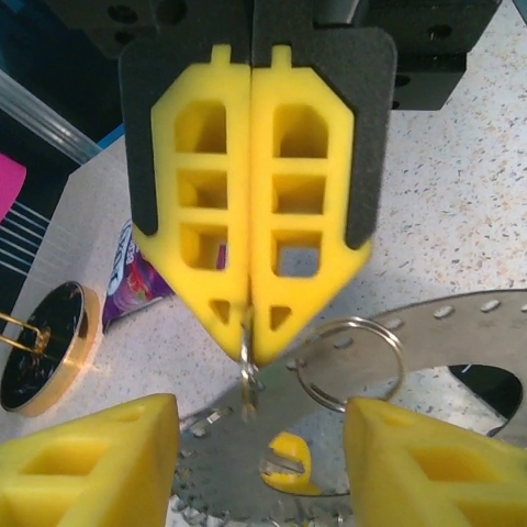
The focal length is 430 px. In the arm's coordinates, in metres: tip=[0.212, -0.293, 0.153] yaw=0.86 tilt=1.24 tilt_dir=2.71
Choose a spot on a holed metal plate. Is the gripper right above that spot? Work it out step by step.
Holed metal plate: at (214, 449)
Spot straight below the gripper: (466, 507)
Gap right in the picture ≈ -0.027 m
Gap up in the picture ≈ 0.001 m
Picture right, in the arm's axes = (cos(yaw), sin(yaw)) = (cos(0.86), sin(0.86)) = (0.652, 0.758)
Picture up, in the arm's axes = (-sin(yaw), cos(yaw)) = (-0.758, 0.652)
Move = gap right × picture right + gap up × picture up = -0.027 × (0.652, 0.758) + 0.001 × (-0.758, 0.652) = (-0.018, -0.020) m
Goal = tip + move = (0.212, -0.293) + (-0.018, -0.020) = (0.194, -0.313) m
Distance to move = √((-0.018)² + (-0.020)²) = 0.027 m
Lined up (within 0.02 m)? 0.027 ≥ 0.02, so no
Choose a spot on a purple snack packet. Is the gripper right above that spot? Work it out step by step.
Purple snack packet: at (136, 284)
Spot straight below the gripper: (466, 507)
Gap right in the picture ≈ -0.230 m
Gap up in the picture ≈ 0.195 m
Picture right, in the arm's axes = (cos(yaw), sin(yaw)) = (cos(0.86), sin(0.86)) = (0.652, 0.758)
Picture up, in the arm's axes = (-sin(yaw), cos(yaw)) = (-0.758, 0.652)
Move = gap right × picture right + gap up × picture up = -0.230 × (0.652, 0.758) + 0.195 × (-0.758, 0.652) = (-0.298, -0.047) m
Goal = tip + move = (0.212, -0.293) + (-0.298, -0.047) = (-0.086, -0.340) m
Distance to move = √((-0.298)² + (-0.047)²) = 0.302 m
Lined up (within 0.02 m)? 0.302 ≥ 0.02, so no
